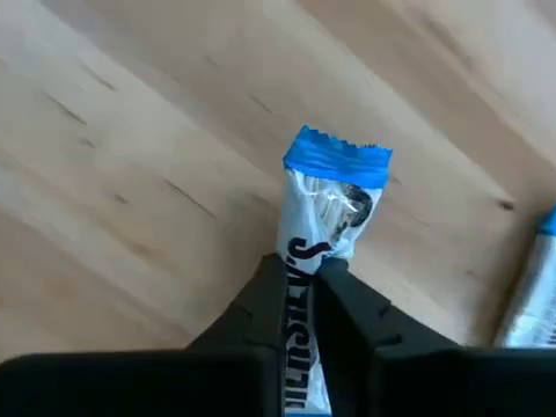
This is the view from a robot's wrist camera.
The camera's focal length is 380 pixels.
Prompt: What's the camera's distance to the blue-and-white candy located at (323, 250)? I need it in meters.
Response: 0.099 m.

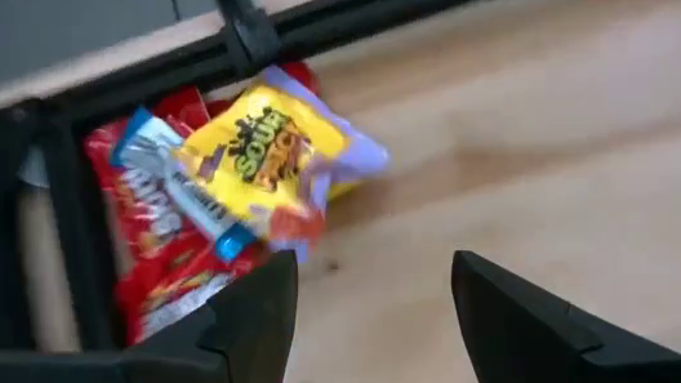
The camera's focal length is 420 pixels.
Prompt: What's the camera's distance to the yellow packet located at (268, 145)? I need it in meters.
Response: 0.199 m.

